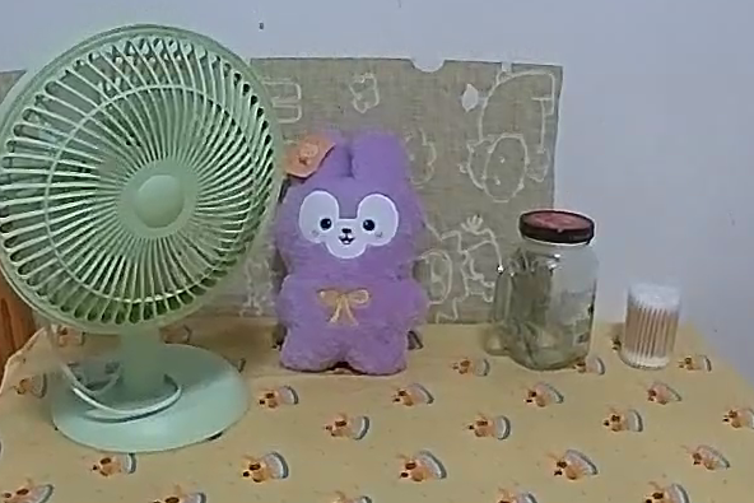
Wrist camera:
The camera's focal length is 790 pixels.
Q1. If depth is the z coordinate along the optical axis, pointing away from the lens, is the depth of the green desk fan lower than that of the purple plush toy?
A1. Yes.

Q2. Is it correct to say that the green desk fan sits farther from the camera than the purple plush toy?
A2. No.

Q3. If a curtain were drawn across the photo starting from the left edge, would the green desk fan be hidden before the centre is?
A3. Yes.

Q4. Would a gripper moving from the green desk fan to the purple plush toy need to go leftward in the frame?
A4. No.

